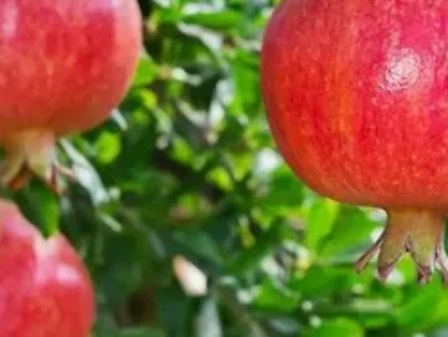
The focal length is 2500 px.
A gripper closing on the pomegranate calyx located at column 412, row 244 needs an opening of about 3 cm.
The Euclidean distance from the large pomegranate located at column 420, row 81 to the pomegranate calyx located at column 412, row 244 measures 7 cm.
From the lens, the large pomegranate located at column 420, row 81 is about 70 cm away.
